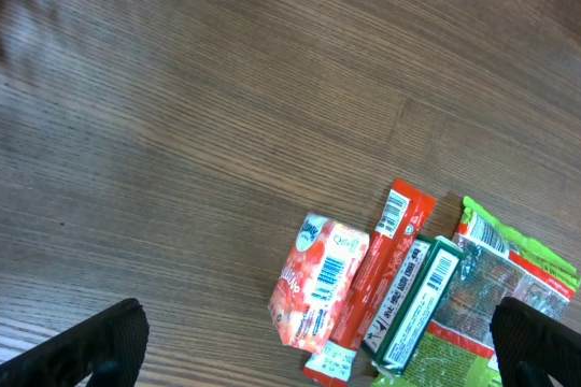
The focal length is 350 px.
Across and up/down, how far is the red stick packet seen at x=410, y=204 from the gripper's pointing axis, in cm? To line the gripper up with the red stick packet seen at x=410, y=204 in its own frame, it should move 6.5 centimeters to the right and 4.6 centimeters down.
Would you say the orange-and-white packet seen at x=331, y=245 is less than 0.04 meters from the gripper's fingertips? No.
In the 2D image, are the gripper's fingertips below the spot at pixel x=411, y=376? No.
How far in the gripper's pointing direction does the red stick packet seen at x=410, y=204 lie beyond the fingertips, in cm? Along where the gripper points, the separation between its tips and the red stick packet seen at x=410, y=204 is 15.4 centimeters.
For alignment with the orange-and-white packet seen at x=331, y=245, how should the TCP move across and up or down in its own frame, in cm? Aligning the claw with the orange-and-white packet seen at x=331, y=245 in the gripper's own frame takes 0.6 centimeters to the right and 3.7 centimeters down.
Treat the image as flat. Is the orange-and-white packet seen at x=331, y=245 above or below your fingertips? The orange-and-white packet seen at x=331, y=245 appears above the fingertips in the image.
